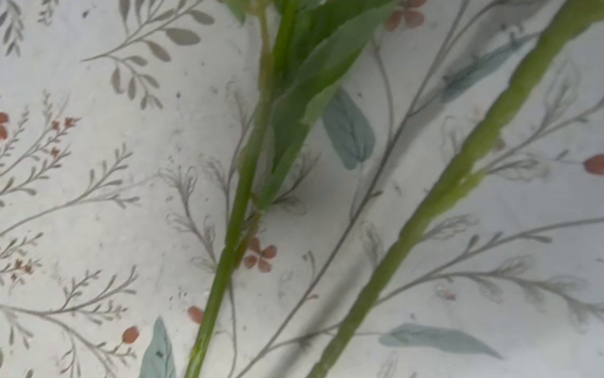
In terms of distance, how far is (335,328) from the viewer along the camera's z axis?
0.136 metres

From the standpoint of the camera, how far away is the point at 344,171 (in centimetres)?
13.4

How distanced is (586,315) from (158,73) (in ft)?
0.504

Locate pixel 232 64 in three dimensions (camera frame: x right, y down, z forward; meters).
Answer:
(-0.026, -0.041, 0.139)

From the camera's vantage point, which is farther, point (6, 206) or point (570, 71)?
point (6, 206)

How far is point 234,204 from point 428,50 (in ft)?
0.253

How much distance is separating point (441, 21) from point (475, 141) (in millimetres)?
35

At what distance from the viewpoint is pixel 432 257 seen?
0.431ft

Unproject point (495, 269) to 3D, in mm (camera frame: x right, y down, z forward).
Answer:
(57, 23, 129)

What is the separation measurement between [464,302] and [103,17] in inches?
6.25

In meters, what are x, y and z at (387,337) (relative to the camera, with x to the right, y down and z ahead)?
(0.026, 0.046, 0.134)

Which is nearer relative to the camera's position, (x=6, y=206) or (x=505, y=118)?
(x=505, y=118)

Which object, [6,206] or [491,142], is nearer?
[491,142]

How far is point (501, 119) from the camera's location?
0.128 meters

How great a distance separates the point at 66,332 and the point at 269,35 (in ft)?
0.453

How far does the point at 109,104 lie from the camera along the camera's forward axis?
14.6 cm

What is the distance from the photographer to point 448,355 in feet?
0.431

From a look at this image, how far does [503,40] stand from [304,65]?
0.190 feet

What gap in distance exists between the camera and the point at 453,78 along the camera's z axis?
5.09 inches

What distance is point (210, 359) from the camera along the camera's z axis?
143mm

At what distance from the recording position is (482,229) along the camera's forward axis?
0.129 meters
